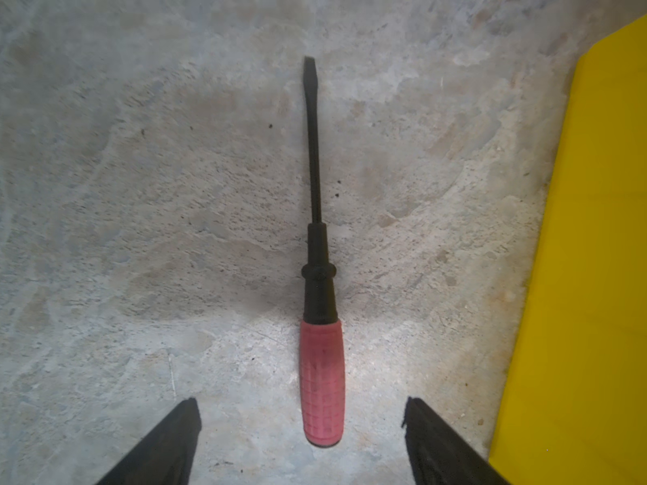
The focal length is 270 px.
distance from camera to pixel 335,67? Roughly is fine. Answer: 0.12 m
Taking 0.07 m as the threshold, is pixel 499,36 beyond it from the camera? Answer yes or no. Answer: Yes
I'm wondering how far pixel 370,184 is from pixel 390,323. Roughly is fine. Answer: 0.07 m
how far pixel 329,138 from pixel 335,67
Roughly is fine. Answer: 0.03 m
